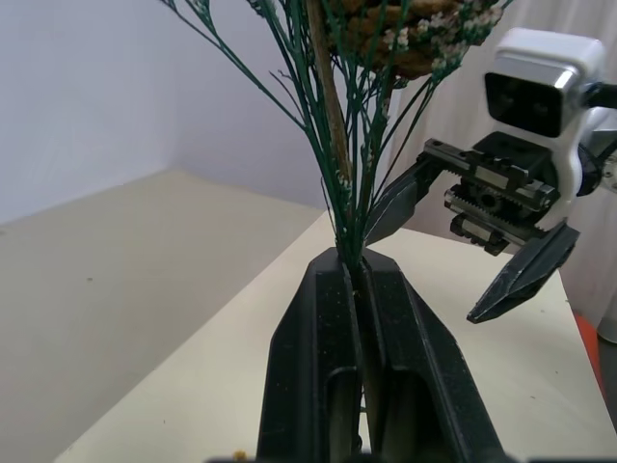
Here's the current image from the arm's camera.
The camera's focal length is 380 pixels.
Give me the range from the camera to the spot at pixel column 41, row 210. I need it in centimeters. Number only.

56.7

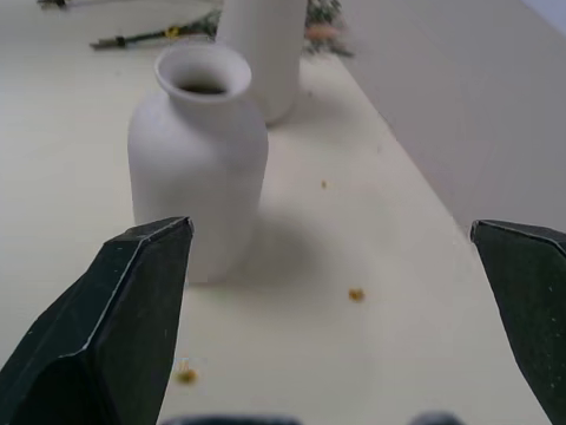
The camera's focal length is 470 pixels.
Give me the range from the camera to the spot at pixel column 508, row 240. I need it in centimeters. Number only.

9.0

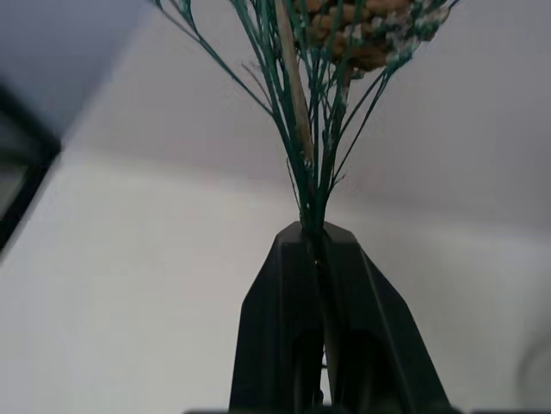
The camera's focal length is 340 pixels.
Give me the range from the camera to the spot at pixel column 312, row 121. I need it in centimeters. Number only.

9.0

